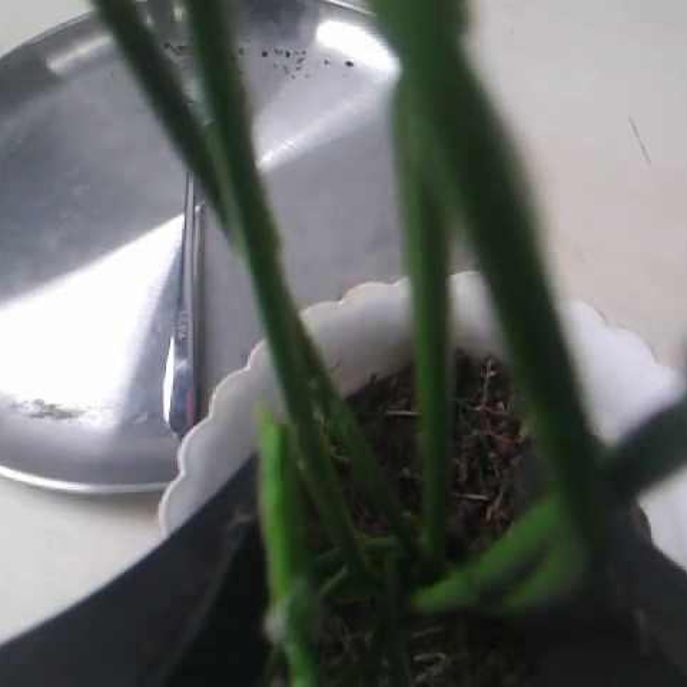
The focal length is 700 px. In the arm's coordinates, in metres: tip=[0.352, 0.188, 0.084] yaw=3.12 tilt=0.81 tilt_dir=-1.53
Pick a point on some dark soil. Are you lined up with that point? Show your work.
Dark soil: pixel (457, 651)
Where the gripper would land if lowered vertically: (420, 569)
Gap right in the image ≈ 0.008 m
Gap up in the image ≈ -0.022 m
Image right, in the arm's axes = (cos(yaw), sin(yaw)) = (cos(3.12), sin(3.12)) = (-1.000, 0.022)
Image up, in the arm's axes = (-sin(yaw), cos(yaw)) = (-0.022, -1.000)
Move = gap right · image right + gap up · image up = 0.008 · (-1.000, 0.022) + (-0.022) · (-0.022, -1.000) = (-0.008, 0.022) m
Goal = tip + move = (0.352, 0.188) + (-0.008, 0.022) = (0.344, 0.210) m
Length of the move = √((-0.008)² + 0.022²) = 0.023 m
Lined up (within 0.02 m)? 0.023 ≥ 0.02, so no
